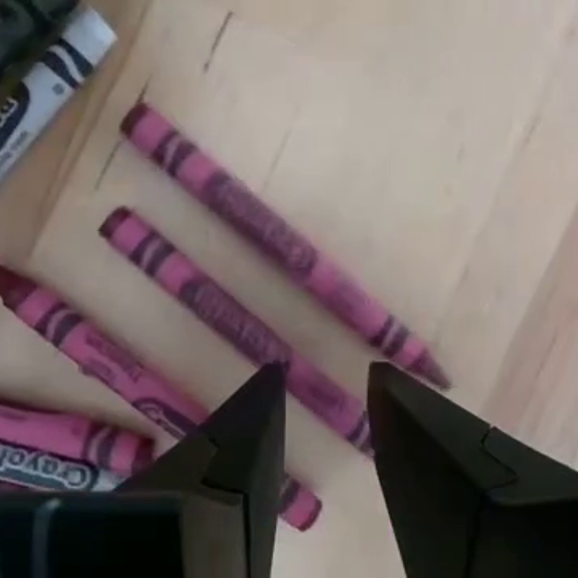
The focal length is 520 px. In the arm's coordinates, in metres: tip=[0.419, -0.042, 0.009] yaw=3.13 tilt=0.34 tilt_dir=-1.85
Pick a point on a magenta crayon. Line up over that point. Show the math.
Magenta crayon: pixel (105, 360)
Going straight down, the gripper lands at: (327, 373)
Offset right in the picture ≈ -0.048 m
Offset up in the picture ≈ 0.003 m
Picture right, in the arm's axes = (cos(yaw), sin(yaw)) = (cos(3.13), sin(3.13)) = (-1.000, 0.012)
Picture up, in the arm's axes = (-sin(yaw), cos(yaw)) = (-0.012, -1.000)
Move = offset right × picture right + offset up × picture up = -0.048 × (-1.000, 0.012) + 0.003 × (-0.012, -1.000) = (0.048, -0.004) m
Goal = tip + move = (0.419, -0.042) + (0.048, -0.004) = (0.467, -0.046) m
Length of the move = √(0.048² + (-0.004)²) = 0.048 m
Lined up before moving (within 0.02 m)? 0.048 ≥ 0.02, so no
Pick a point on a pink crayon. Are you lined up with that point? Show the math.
Pink crayon: pixel (174, 151)
Going straight down, the gripper lands at: (327, 373)
Offset right in the picture ≈ -0.035 m
Offset up in the picture ≈ 0.050 m
Picture right, in the arm's axes = (cos(yaw), sin(yaw)) = (cos(3.13), sin(3.13)) = (-1.000, 0.012)
Picture up, in the arm's axes = (-sin(yaw), cos(yaw)) = (-0.012, -1.000)
Move = offset right × picture right + offset up × picture up = -0.035 × (-1.000, 0.012) + 0.050 × (-0.012, -1.000) = (0.034, -0.050) m
Goal = tip + move = (0.419, -0.042) + (0.034, -0.050) = (0.453, -0.092) m
Length of the move = √(0.034² + (-0.050)²) = 0.060 m
Lined up (within 0.02 m)? 0.060 ≥ 0.02, so no
